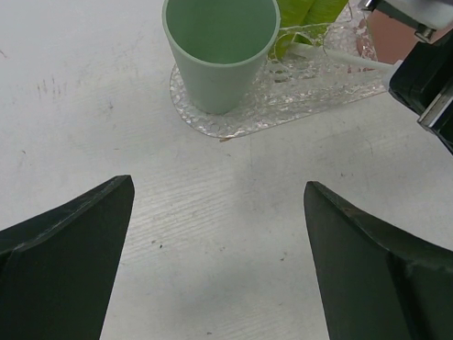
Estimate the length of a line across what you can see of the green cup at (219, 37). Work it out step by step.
Real span ~ 8.4 cm
Endpoints: (173, 54), (280, 17)
Span in pixels = sqrt((280 - 173)**2 + (54 - 17)**2) = 113 px
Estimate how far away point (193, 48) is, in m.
0.351
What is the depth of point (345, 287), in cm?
9.6
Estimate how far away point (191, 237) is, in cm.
35.0
